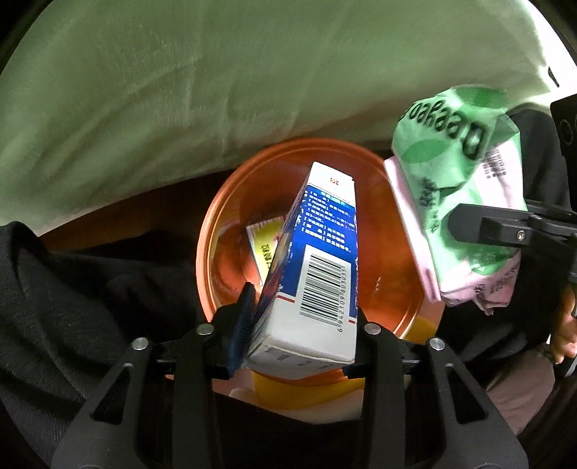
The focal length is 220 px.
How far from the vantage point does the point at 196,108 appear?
0.310 feet

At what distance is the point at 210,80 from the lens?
0.08m

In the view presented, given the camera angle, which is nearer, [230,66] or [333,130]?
[230,66]

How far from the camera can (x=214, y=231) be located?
160 mm

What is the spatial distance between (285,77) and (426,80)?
94 millimetres

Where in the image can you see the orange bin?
(216, 231)

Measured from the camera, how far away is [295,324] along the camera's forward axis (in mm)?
63

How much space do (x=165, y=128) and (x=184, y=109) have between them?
0.02 metres

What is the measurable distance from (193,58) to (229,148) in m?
0.08

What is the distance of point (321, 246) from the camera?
8.8 cm

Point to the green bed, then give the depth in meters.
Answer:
[180, 90], 0.078 meters

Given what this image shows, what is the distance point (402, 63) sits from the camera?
0.285ft

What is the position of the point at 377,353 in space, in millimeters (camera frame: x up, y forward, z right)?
(-39, 64, 28)

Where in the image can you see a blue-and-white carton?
(317, 274)

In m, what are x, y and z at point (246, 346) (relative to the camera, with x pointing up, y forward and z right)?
(-0.043, 0.079, -0.018)

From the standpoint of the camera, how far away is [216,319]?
81mm

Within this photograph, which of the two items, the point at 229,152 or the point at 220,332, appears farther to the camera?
the point at 229,152

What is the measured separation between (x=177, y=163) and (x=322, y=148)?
11.4 cm

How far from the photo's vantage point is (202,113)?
10.0cm

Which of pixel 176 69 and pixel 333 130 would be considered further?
pixel 333 130

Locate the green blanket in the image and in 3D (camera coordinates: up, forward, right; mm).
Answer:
[216, 79], at (71, 80, -34)
